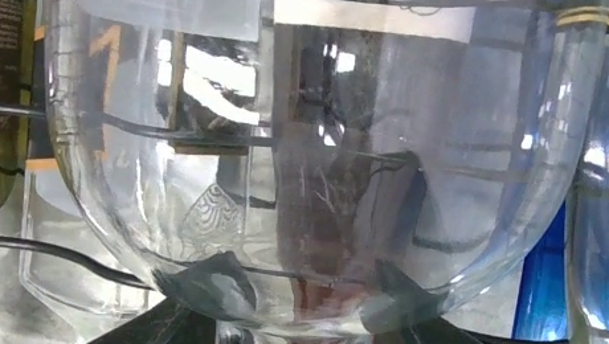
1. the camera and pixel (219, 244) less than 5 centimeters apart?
no
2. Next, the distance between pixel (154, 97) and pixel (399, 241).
approximately 4.7 centimeters
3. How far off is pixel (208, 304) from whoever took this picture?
approximately 10.2 centimeters
